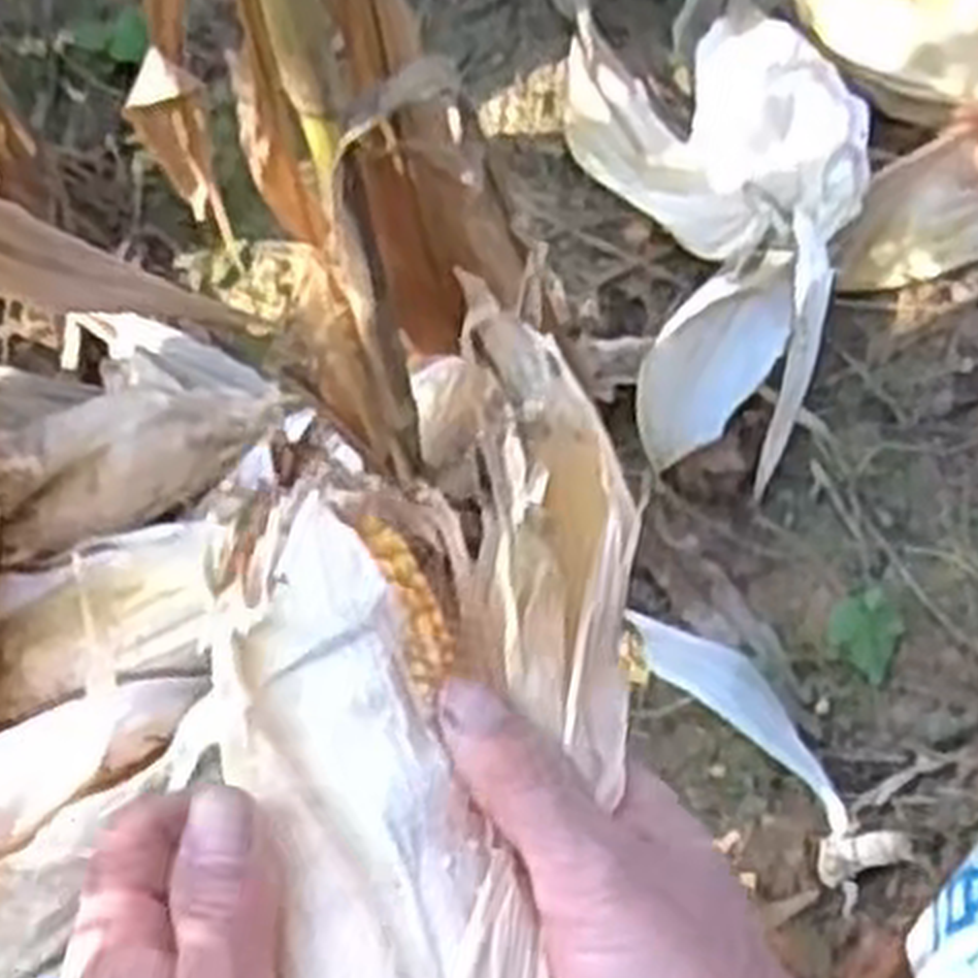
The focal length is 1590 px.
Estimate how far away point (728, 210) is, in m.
0.849
